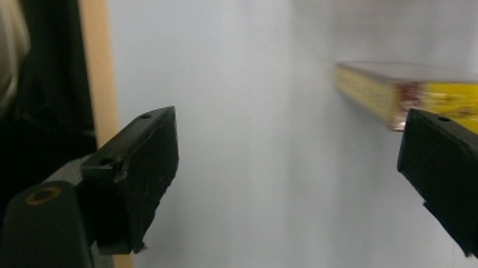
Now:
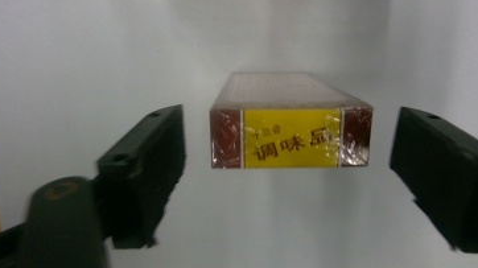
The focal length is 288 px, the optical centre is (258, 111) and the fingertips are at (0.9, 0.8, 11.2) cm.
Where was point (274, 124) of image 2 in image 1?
[453, 95]
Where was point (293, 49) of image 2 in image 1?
[393, 42]
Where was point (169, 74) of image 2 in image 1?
[281, 63]
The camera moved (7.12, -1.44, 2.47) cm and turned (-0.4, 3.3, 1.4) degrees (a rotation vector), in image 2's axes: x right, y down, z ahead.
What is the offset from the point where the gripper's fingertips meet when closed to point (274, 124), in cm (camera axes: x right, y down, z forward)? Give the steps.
Same point in image 1: (453, 95)
Lens distortion: small
Corrected for the turn = (453, 95) rotated by (0.4, -3.3, -1.4) degrees = (429, 89)
Disparity in x = 429 - 274 = 155 px
Pixels from centre = 429 - 258 = 171 px
Depth = (focal length · move right - pixels from centre · move ahead) / disparity = (288 · 7.12 - 171 · 2.47) / 155 = (2050.56 - 422.37) / 155 = 1628.19 / 155 = 10.5 cm
Right of the camera = (x - centre x) · depth / focal length = (274 - 258) · 10.5 / 288 = 0.6 cm
Down from the camera = (y - centre y) · depth / focal length = (124 - 111) · 10.5 / 288 = 0.5 cm
Offset = (right, down, depth) - fingertips = (0.6, 0.5, 10.5) - (0.9, 0.8, 11.2) = (-0.3, -0.3, -0.7) cm
Between the fingers? yes
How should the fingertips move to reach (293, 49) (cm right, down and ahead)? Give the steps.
Same point in image 1: (393, 42)
Lens distortion: small
Corrected for the turn = (393, 42) rotated by (0.4, -3.3, -1.4) degrees = (372, 39)
Disparity in x = 372 - 293 = 79 px
Pixels from centre = 372 - 258 = 114 px
Depth = (focal length · move right - pixels from centre · move ahead) / disparity = (288 · 7.12 - 114 · 2.47) / 79 = (2050.56 - 281.58) / 79 = 1768.98 / 79 = 22.4 cm
Right of the camera = (x - centre x) · depth / focal length = (293 - 258) · 22.4 / 288 = 2.7 cm
Down from the camera = (y - centre y) · depth / focal length = (49 - 111) · 22.4 / 288 = -4.8 cm
Offset = (right, down, depth) - fingertips = (2.7, -4.8, 22.4) - (0.9, 0.8, 11.2) = (1.8, -5.6, 11.2) cm
Between the fingers? no
